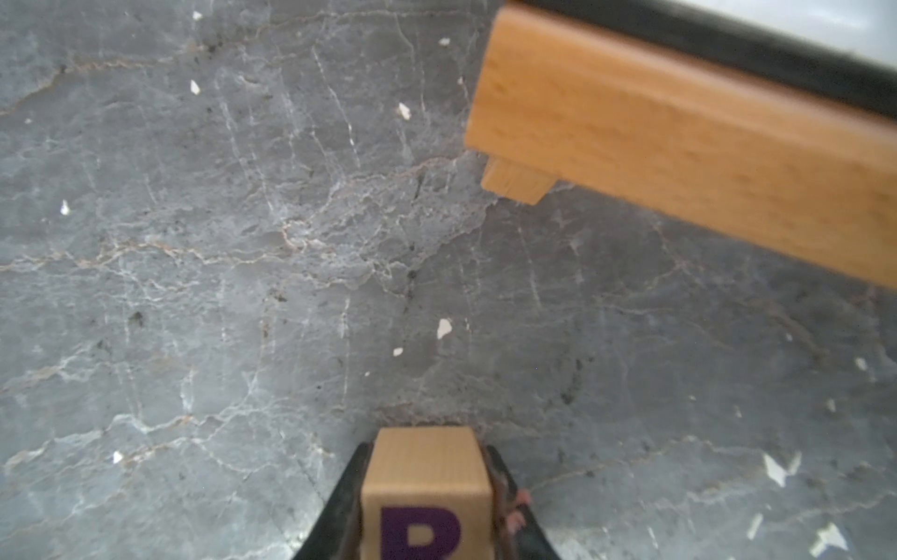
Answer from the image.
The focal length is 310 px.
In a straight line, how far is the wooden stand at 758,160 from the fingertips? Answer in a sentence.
The gap from the gripper tips to the wooden stand at 758,160 is around 9.6 centimeters.

